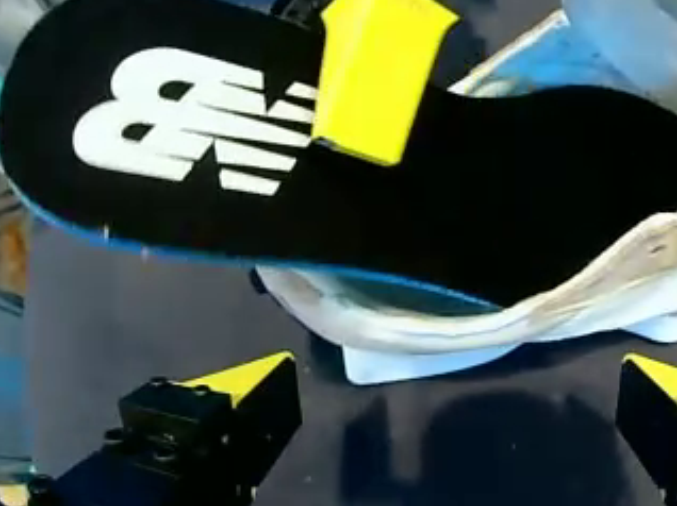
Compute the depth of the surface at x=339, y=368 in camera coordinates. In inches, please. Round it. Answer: 9 in
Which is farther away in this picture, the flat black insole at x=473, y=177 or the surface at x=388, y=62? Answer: The flat black insole at x=473, y=177
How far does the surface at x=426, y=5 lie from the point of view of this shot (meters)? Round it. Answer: 0.09 m
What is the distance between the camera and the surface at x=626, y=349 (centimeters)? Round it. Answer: 18 cm
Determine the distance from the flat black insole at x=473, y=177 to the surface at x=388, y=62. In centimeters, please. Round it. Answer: 4 cm
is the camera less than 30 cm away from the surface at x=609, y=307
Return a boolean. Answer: True
